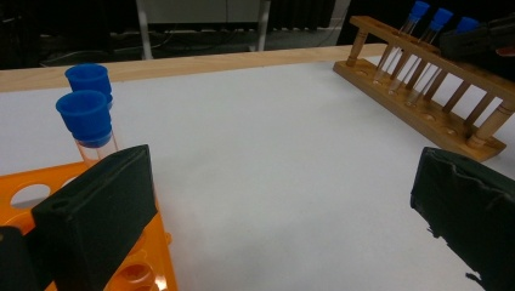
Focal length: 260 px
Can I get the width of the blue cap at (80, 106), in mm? 16 mm
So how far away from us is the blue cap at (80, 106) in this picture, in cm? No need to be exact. 10 cm
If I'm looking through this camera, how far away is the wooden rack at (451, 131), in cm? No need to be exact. 32 cm
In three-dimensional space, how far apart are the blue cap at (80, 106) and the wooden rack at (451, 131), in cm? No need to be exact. 38 cm
